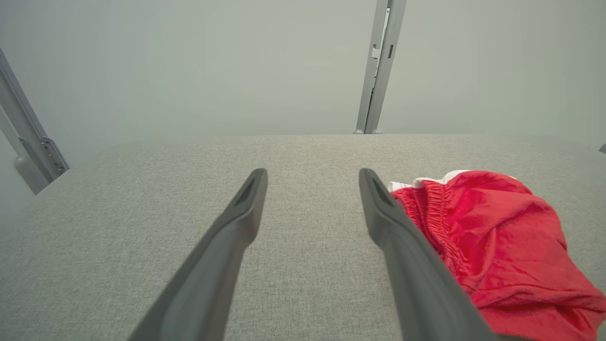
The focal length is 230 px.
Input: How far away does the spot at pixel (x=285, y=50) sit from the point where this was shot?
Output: 61.5 cm
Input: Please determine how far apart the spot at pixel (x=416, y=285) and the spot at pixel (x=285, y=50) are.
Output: 65.0 cm
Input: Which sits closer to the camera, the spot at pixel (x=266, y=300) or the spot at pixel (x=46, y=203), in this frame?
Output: The spot at pixel (x=266, y=300)
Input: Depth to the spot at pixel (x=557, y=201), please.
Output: 29.3 cm
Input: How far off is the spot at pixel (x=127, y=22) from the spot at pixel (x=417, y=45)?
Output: 75.2 cm
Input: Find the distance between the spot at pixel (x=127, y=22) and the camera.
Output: 54.2 cm
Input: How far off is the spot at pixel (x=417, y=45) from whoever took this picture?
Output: 63.6 cm
